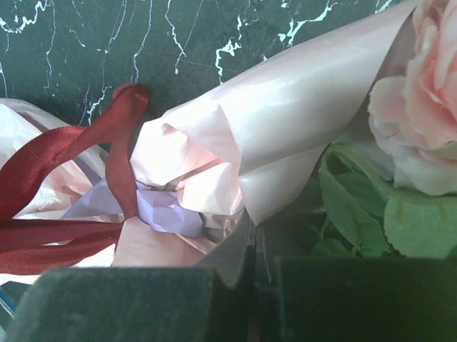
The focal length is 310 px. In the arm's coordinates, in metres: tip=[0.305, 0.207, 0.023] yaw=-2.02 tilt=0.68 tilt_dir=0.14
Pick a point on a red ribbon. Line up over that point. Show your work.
Red ribbon: pixel (3, 241)
Going straight down, the gripper lands at: (256, 201)
Error right in the image ~ -0.085 m
Error up in the image ~ -0.005 m
Image right, in the arm's axes = (cos(yaw), sin(yaw)) = (cos(-2.02), sin(-2.02)) = (-0.434, -0.901)
Image up, in the arm's axes = (-sin(yaw), cos(yaw)) = (0.901, -0.434)
Move = error right * image right + error up * image up = -0.085 * (-0.434, -0.901) + (-0.005) * (0.901, -0.434) = (0.032, 0.079) m
Target = tip + move = (0.305, 0.207) + (0.032, 0.079) = (0.337, 0.286) m
Length of the move = sqrt(0.032**2 + 0.079**2) = 0.085 m
Lined up already (within 0.02 m)? 0.085 >= 0.02, so no
